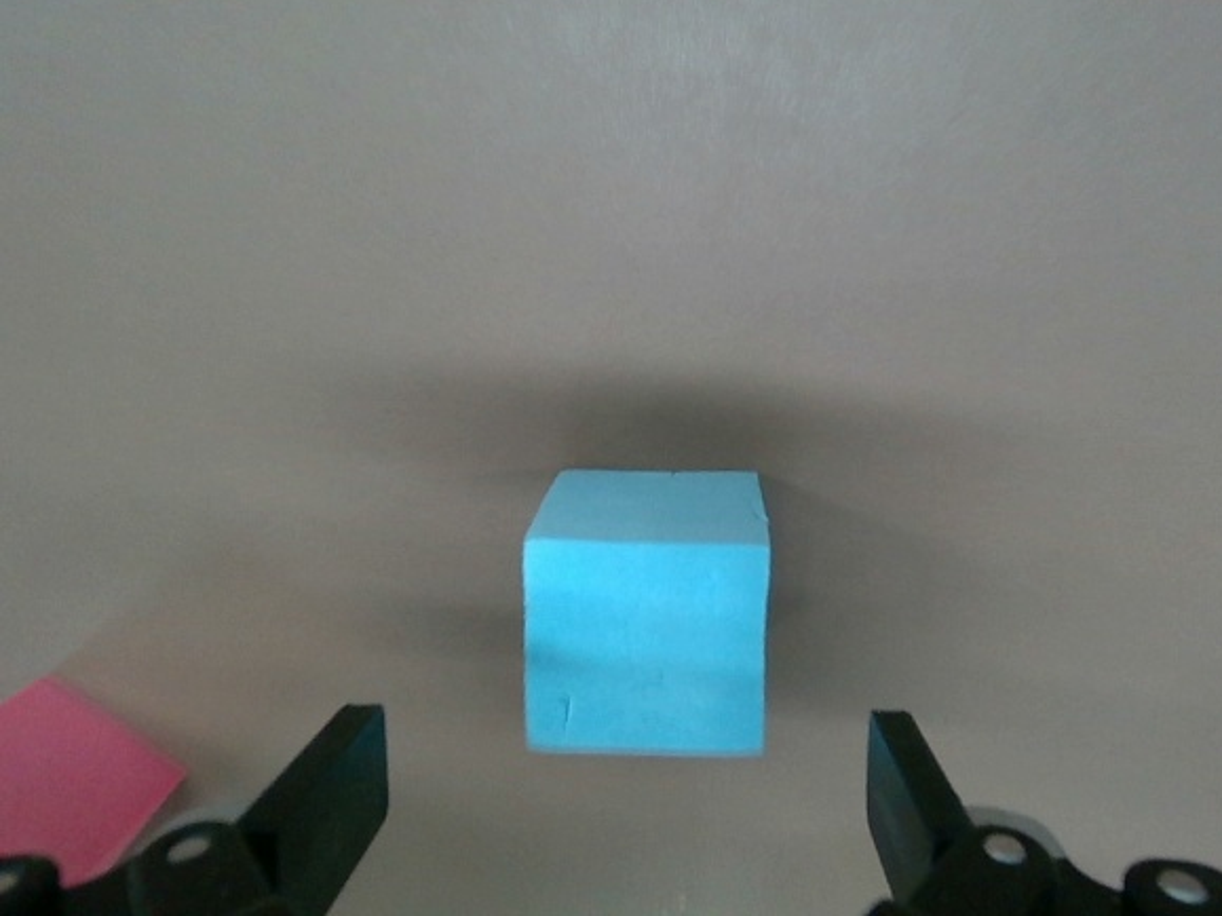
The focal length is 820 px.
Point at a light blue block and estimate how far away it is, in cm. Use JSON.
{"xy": [644, 562], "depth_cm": 20.2}
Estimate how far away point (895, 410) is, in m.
0.250
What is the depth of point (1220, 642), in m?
0.264
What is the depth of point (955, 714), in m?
0.273
